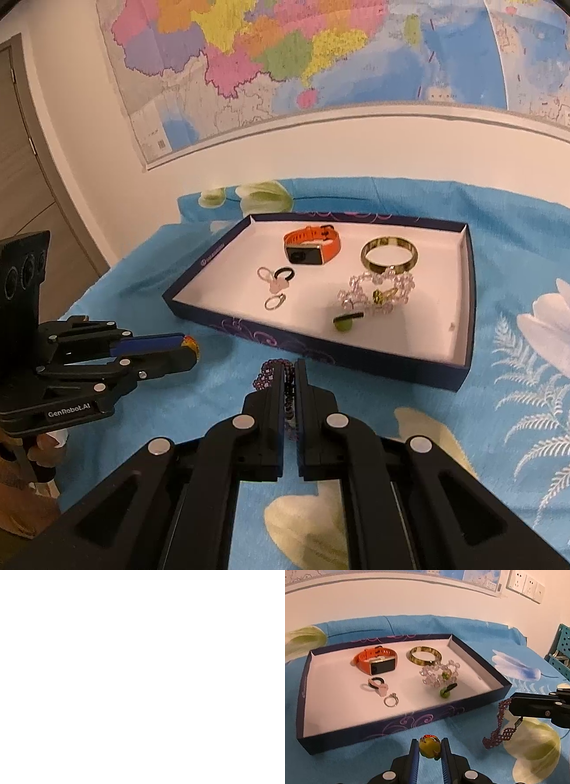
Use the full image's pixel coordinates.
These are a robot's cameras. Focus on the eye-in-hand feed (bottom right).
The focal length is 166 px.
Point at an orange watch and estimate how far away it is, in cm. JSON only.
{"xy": [375, 659], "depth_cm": 23.6}
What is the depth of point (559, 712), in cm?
11.0
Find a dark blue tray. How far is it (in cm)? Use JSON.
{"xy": [379, 730], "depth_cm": 16.5}
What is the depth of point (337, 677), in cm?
22.8
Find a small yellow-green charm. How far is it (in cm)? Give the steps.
Location: (429, 749)
Edge pixels: (429, 734), (429, 758)
Size in the image = 758 - 734 = 24 px
Physical size: about 1.9 cm
Distance from the camera = focal length * physical size / size in the image = 166 * 1.9 / 24 = 13.1 cm
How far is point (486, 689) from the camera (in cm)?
27.2
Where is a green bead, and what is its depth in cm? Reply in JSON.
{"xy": [444, 694], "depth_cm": 23.4}
